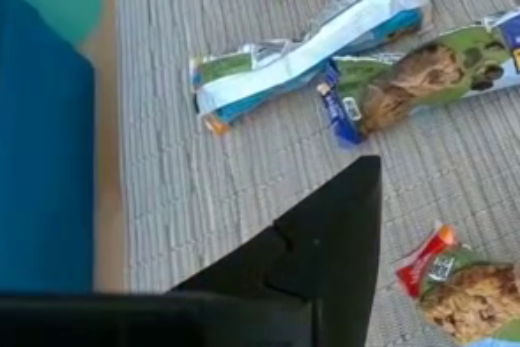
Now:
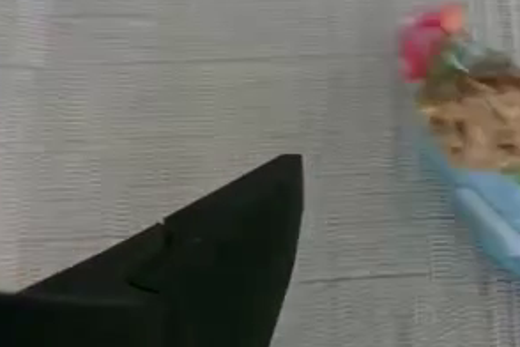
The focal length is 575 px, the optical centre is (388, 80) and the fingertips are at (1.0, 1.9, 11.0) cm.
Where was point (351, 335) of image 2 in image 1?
out of view
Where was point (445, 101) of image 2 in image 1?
[434, 306]
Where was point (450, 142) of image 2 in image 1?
[448, 330]
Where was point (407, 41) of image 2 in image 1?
[404, 273]
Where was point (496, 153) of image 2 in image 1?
[482, 325]
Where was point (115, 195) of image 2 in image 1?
out of view
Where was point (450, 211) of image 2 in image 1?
out of view
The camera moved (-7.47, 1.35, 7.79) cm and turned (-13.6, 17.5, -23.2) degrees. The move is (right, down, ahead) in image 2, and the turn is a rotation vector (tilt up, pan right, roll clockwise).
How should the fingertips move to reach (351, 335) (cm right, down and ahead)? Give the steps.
In image 1: out of view, so can't triangulate
Depth ≈ 13.2 cm
Right of the camera = (x − centre x) × depth ÷ focal length = (351 − 388) × 13.2 ÷ 575 = -0.8 cm
Down from the camera = (y − centre y) × depth ÷ focal length = (335 − 80) × 13.2 ÷ 575 = 5.9 cm
Offset = (right, down, depth) − fingertips = (-0.8, 5.9, 13.2) − (1.0, 1.9, 11.0) = (-1.8, 4.0, 2.2) cm
Between the fingers? no
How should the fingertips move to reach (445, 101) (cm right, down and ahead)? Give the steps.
In image 1: (434, 306)
Lens distortion: small
With the camera's turn undone = (434, 306) rotated by (13.6, -17.5, 23.2) degrees = (197, 133)
Parallax in x = 197 − 445 = -248 px
Pixels from centre = 197 − 388 = -191 px
Depth = (focal length × move right − pixels from centre × move ahead) ÷ parallax = (575 × (-7.47) − (-191) × 7.79) ÷ (-248) = (-4295.25 − (-1487.89)) ÷ (-248) = -2807.36 ÷ (-248) = 11.3 cm
Right of the camera = (x − centre x) × depth ÷ focal length = (445 − 388) × 11.3 ÷ 575 = 1.1 cm
Down from the camera = (y − centre y) × depth ÷ focal length = (101 − 80) × 11.3 ÷ 575 = 0.4 cm
Offset = (right, down, depth) − fingertips = (1.1, 0.4, 11.3) − (1.0, 1.9, 11.0) = (0.1, -1.5, 0.3) cm
Between the fingers? maybe
